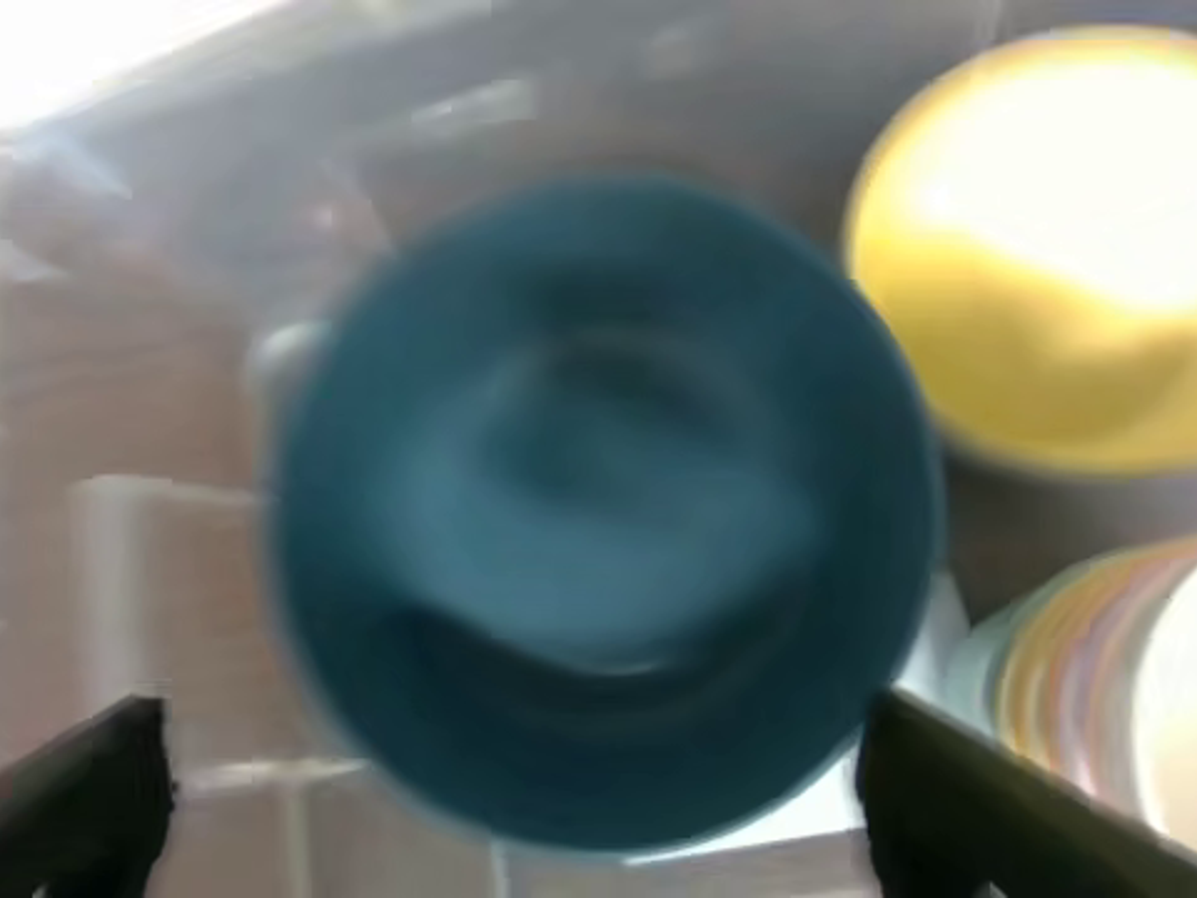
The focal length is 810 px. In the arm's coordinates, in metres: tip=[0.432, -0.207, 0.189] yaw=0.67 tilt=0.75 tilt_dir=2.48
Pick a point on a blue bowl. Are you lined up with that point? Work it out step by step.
Blue bowl: at (604, 497)
Where the gripper would land if lowered straight down: (607, 698)
Offset right in the image: about 0.001 m
Offset up in the image: about 0.062 m
Image right, in the arm's axes = (cos(yaw), sin(yaw)) = (cos(0.67), sin(0.67)) = (0.784, 0.621)
Image up, in the arm's axes = (-sin(yaw), cos(yaw)) = (-0.621, 0.784)
Move = offset right * image right + offset up * image up = 0.001 * (0.784, 0.621) + 0.062 * (-0.621, 0.784) = (-0.038, 0.049) m
New position = tip + move = (0.432, -0.207) + (-0.038, 0.049) = (0.394, -0.158) m
Distance to move = sqrt((-0.038)^2 + 0.049^2) = 0.062 m
Lined up (within 0.02 m)? 0.062 >= 0.02, so no
